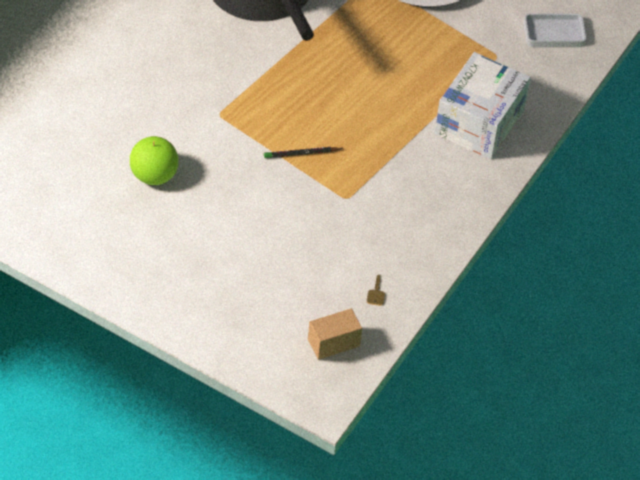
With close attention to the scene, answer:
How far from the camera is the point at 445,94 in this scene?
3.588 metres

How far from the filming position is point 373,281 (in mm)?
3450

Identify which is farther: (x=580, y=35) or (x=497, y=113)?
(x=580, y=35)

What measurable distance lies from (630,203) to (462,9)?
85.3 cm

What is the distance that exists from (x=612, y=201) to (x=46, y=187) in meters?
1.449

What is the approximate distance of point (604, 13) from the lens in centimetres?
384.8

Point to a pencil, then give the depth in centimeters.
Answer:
(300,152), 359.4 centimeters

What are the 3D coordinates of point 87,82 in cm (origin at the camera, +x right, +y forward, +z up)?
(-39.9, 367.4, 27.0)

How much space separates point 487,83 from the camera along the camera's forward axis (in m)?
3.609

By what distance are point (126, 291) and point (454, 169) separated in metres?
0.603

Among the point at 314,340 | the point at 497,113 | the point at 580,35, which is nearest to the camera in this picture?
the point at 314,340

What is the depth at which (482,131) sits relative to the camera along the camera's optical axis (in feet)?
11.746

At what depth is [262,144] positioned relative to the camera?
361.1cm

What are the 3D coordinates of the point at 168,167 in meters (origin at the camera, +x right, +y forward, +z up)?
(-0.248, 3.500, 0.118)

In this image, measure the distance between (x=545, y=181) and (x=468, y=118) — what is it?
0.987m

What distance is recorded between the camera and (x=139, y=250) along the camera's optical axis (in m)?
3.460

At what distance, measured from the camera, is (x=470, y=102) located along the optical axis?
11.748 ft

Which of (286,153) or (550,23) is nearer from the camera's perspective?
(286,153)
